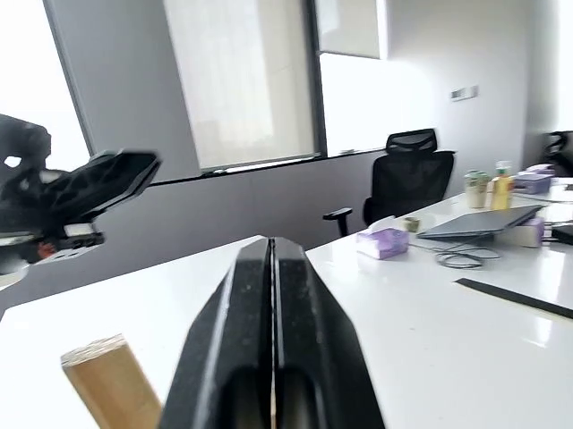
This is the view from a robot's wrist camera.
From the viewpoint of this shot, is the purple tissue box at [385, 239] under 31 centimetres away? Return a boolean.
False
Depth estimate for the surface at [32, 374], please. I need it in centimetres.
~47.7 centimetres.
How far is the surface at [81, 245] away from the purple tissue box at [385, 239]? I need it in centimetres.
~71.9 centimetres.
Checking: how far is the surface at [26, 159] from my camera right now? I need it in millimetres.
~187 millimetres.
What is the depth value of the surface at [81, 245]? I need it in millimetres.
~193 millimetres.
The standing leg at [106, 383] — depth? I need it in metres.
~0.182 metres.
